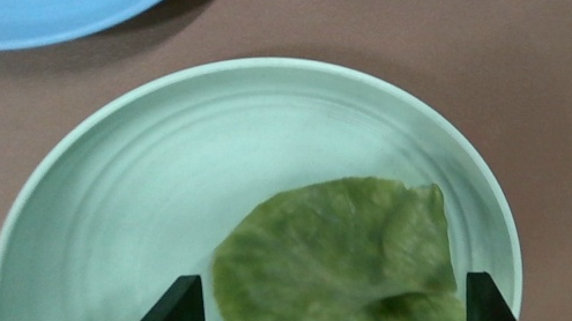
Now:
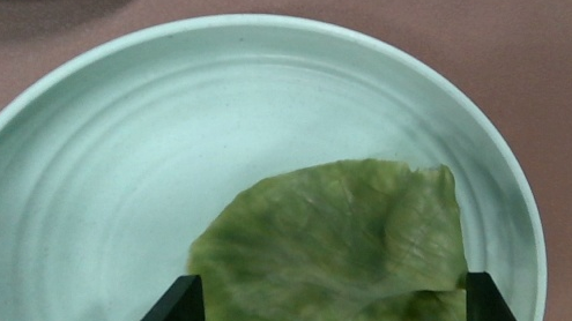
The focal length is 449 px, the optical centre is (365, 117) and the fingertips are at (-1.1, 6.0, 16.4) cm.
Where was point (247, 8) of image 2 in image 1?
[267, 45]
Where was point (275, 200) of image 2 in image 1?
[289, 211]
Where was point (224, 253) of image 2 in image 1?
[243, 256]
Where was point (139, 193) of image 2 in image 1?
[171, 203]
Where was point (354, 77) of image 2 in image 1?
[358, 107]
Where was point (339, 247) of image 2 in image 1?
[342, 253]
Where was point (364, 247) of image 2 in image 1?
[364, 253]
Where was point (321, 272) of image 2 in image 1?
[327, 274]
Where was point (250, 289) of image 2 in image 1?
[264, 287]
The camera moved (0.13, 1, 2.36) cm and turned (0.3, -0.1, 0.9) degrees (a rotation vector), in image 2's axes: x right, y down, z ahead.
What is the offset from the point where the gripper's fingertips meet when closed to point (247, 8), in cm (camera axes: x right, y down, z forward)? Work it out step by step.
Same point in image 1: (267, 45)
Lens distortion: small
Without the rotation = (267, 45) rotated by (-0.3, 0.1, -0.9) degrees = (267, 49)
Shift in y = 49 - 8 = 41 px
Pixels from centre = 49 - 117 = -68 px
Depth = (focal length * move down - pixels from centre * move ahead) / shift = (449 * 1 - (-68) * 2.36) / 41 = (449 - (-160.48)) / 41 = 609.48 / 41 = 14.9 cm
Right of the camera = (x - centre x) * depth / focal length = (247 - 365) * 14.9 / 449 = -3.9 cm
Down from the camera = (y - centre y) * depth / focal length = (8 - 117) * 14.9 / 449 = -3.6 cm
Offset = (right, down, depth) - fingertips = (-3.9, -3.6, 14.9) - (-1.1, 6.0, 16.4) = (-2.8, -9.6, -1.5) cm
If I closed now, would that point be between the fingertips? no
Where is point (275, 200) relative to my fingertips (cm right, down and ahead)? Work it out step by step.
Same point in image 1: (289, 211)
Lens distortion: small
Without the rotation = (289, 211) rotated by (-0.3, 0.1, -0.9) degrees = (291, 215)
Shift in x = 291 - 275 = 16 px
Pixels from centre = 291 - 365 = -74 px
Depth = (focal length * move right - pixels from centre * move ahead) / shift = (449 * 0.13 - (-74) * 2.36) / 16 = (58.37 - (-174.64)) / 16 = 233.01 / 16 = 14.6 cm
Right of the camera = (x - centre x) * depth / focal length = (275 - 365) * 14.6 / 449 = -2.9 cm
Down from the camera = (y - centre y) * depth / focal length = (200 - 117) * 14.6 / 449 = 2.7 cm
Offset = (right, down, depth) - fingertips = (-2.9, 2.7, 14.6) - (-1.1, 6.0, 16.4) = (-1.8, -3.3, -1.8) cm
If I closed now, would that point be between the fingertips? no
